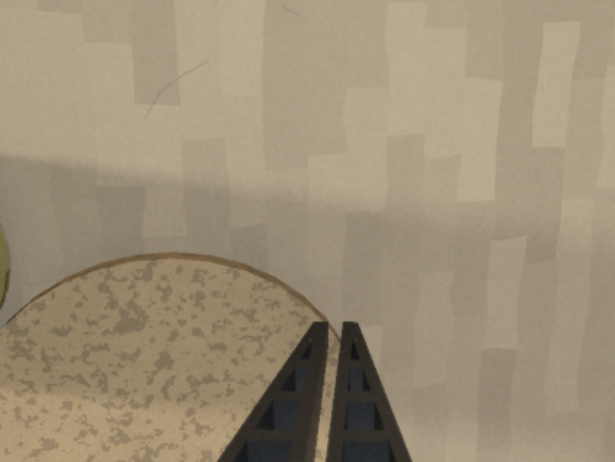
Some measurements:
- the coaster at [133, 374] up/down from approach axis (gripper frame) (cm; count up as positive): -0.9
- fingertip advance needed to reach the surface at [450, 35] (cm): 1.9
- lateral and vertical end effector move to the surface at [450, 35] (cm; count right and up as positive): [2.8, 6.8]
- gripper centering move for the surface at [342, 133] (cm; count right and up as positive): [0.2, 4.5]
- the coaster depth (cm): 15.6
